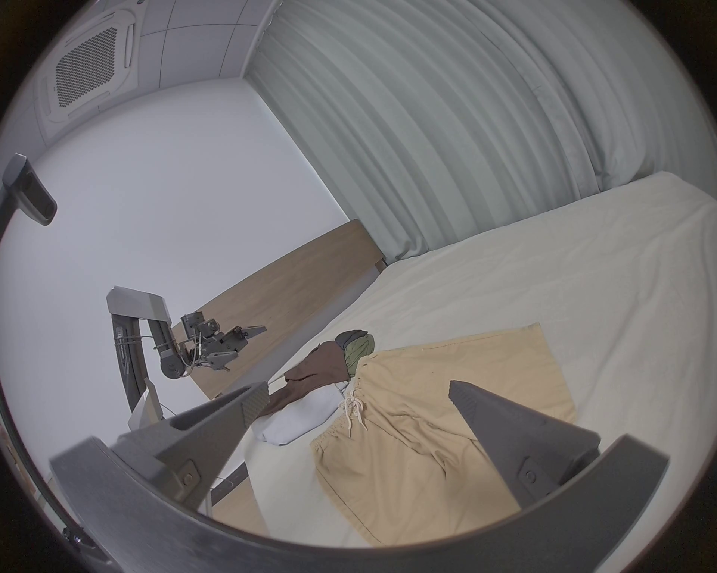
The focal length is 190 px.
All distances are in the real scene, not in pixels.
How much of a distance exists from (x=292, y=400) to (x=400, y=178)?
1310 millimetres

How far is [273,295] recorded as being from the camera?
3.424ft

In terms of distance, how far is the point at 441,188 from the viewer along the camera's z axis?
1019 millimetres

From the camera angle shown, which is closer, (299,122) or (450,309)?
(450,309)

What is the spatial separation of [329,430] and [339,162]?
155.7 cm

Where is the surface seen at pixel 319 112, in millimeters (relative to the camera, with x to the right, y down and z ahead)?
(-279, -1300, 1118)

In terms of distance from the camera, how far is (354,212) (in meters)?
1.481

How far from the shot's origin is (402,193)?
46.69 inches

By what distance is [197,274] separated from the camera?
869 millimetres

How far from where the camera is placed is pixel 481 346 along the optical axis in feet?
1.172

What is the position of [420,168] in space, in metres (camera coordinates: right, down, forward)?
(0.374, -0.704, 1.008)

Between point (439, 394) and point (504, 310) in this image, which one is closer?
point (439, 394)

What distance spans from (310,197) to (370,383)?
1.392 metres

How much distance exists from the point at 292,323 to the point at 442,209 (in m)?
1.127

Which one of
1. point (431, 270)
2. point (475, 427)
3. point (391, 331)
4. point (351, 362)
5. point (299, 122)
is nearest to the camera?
point (475, 427)

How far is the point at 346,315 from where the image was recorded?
3.505ft

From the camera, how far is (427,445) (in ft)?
0.778

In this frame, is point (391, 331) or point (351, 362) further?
point (391, 331)

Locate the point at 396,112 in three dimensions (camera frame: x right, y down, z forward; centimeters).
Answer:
(22.7, -103.0, 88.4)

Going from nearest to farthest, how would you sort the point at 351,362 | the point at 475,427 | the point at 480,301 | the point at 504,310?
the point at 475,427 < the point at 504,310 < the point at 480,301 < the point at 351,362

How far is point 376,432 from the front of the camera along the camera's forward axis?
0.329 m

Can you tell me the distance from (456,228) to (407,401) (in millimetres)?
1106

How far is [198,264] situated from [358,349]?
976 mm
